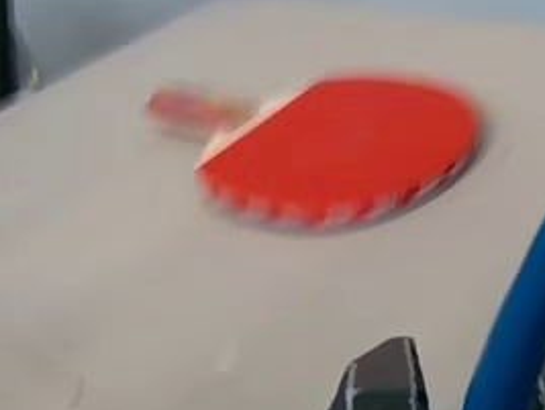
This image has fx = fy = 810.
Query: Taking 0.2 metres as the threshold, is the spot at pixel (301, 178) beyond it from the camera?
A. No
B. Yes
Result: B
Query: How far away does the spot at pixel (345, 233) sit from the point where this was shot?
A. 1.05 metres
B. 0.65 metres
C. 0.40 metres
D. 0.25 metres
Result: C
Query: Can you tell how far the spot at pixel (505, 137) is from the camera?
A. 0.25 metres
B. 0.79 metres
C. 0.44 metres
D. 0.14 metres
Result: C
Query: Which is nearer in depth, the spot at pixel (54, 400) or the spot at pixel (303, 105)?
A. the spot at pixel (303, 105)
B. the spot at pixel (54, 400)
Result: B
